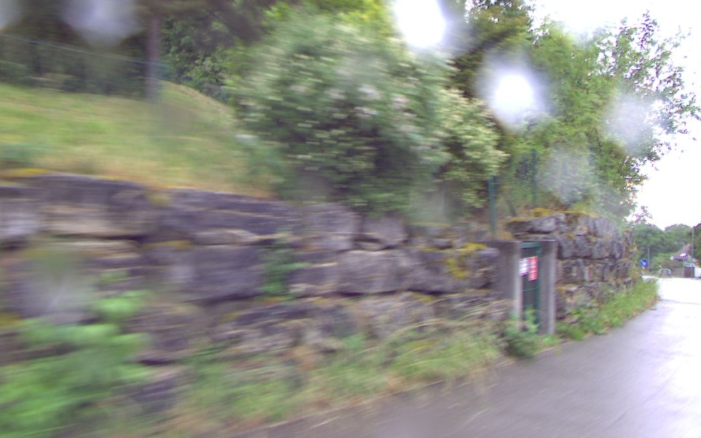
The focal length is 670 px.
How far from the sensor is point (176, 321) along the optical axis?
4.62 m

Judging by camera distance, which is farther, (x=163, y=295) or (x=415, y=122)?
(x=415, y=122)

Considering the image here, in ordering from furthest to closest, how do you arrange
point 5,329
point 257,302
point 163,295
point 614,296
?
point 614,296
point 257,302
point 163,295
point 5,329

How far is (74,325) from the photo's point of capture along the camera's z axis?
3.87m

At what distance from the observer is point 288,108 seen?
6403mm

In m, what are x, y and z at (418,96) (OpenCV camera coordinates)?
(0.65, -1.16, 6.86)

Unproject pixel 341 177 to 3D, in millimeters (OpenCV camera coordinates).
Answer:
(-107, -403, 6838)

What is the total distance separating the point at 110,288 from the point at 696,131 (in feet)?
58.2

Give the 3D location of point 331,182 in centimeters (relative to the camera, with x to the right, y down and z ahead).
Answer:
(-21, -35, 674)

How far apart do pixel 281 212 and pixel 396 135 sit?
1379 millimetres

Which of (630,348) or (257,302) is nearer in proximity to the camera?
(257,302)

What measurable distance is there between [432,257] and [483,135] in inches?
80.4

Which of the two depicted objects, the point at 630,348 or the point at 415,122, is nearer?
the point at 415,122

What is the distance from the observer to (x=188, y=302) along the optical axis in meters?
4.90

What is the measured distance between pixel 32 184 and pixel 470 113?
623cm

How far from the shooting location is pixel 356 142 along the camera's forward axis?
251 inches

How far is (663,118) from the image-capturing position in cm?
1815

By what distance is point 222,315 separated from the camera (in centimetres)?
519

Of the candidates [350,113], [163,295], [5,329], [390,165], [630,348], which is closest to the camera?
[5,329]

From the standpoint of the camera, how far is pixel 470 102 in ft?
29.5

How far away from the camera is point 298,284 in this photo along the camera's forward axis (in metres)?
5.84

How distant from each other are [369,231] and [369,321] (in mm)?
960

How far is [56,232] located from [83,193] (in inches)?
14.1
